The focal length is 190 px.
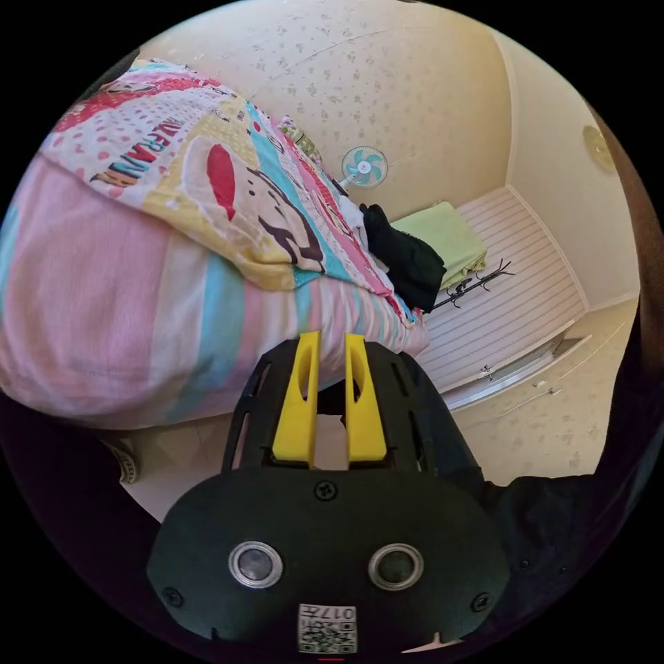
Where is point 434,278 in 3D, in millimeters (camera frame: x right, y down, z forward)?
(503, -308, 893)

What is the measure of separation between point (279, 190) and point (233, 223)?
20.1cm

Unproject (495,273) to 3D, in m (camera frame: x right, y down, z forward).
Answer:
(1.873, -0.767, 1.755)

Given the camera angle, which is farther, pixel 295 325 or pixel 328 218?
pixel 328 218

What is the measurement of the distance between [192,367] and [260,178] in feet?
0.839

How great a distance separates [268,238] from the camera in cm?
15.1

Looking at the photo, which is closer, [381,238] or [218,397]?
[218,397]

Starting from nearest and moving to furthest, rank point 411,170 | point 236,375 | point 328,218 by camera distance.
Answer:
1. point 236,375
2. point 328,218
3. point 411,170

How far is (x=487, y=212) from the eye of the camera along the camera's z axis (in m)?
1.897

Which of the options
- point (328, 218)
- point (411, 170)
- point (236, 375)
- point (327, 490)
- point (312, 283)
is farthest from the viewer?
point (411, 170)

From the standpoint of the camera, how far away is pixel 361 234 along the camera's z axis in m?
0.733

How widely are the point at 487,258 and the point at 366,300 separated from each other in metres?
2.734

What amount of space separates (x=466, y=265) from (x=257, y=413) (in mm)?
2612

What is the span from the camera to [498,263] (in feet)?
6.278

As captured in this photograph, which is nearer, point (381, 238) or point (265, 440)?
point (265, 440)

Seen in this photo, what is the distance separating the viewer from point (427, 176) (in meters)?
1.627

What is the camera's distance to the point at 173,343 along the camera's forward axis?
9.3 cm

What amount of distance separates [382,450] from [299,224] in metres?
0.264

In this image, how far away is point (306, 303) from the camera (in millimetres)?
194

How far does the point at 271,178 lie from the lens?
0.250m

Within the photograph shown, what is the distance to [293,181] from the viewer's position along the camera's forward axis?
399mm

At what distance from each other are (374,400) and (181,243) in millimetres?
139

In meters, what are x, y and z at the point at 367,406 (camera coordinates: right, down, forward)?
(0.013, 0.029, 0.079)
